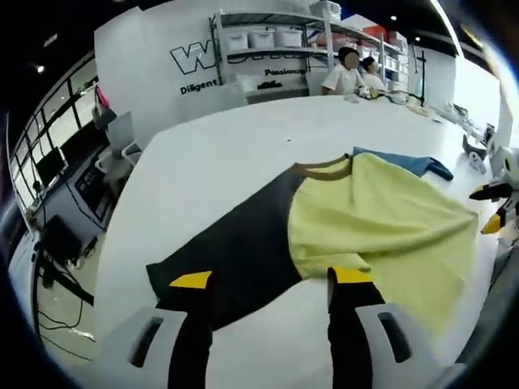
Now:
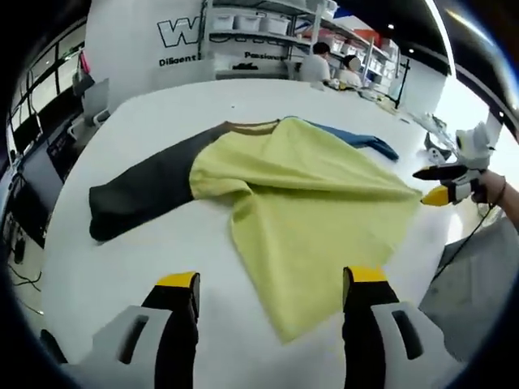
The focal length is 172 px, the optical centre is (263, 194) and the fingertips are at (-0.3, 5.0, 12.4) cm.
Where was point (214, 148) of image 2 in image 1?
[301, 206]
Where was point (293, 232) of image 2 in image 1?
[403, 293]
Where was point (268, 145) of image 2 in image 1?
[355, 195]
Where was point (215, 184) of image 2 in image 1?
[326, 262]
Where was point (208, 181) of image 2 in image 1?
[318, 260]
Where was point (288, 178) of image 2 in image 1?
[393, 239]
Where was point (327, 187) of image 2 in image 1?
[426, 238]
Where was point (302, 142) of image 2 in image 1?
[379, 181]
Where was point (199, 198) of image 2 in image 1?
[308, 277]
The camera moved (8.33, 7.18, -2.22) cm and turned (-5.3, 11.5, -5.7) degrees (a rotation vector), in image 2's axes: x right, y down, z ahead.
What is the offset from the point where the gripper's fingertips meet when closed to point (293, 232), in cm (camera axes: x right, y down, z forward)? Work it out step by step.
Same point in image 1: (403, 293)
Lens distortion: too large to triangulate
Estimated depth ≈ 17.9 cm
Right of the camera = (x - centre x) × depth / focal length = (293 - 263) × 17.9 / 172 = 3.1 cm
Down from the camera = (y - centre y) × depth / focal length = (232 - 194) × 17.9 / 172 = 4.0 cm
From the fingertips = (right, down, depth) - fingertips = (3.1, 4.0, 17.9) - (-0.3, 5.0, 12.4) = (3.4, -1.0, 5.5) cm
Between the fingers? no
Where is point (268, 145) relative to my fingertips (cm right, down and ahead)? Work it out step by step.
Same point in image 1: (355, 195)
Lens distortion: too large to triangulate
Estimated depth ≈ 28.8 cm
Right of the camera ≈ 0.9 cm
Down from the camera ≈ -8.4 cm
From the fingertips = (right, down, depth) - fingertips = (0.9, -8.4, 28.8) - (-0.3, 5.0, 12.4) = (1.2, -13.4, 16.4) cm
Between the fingers? no
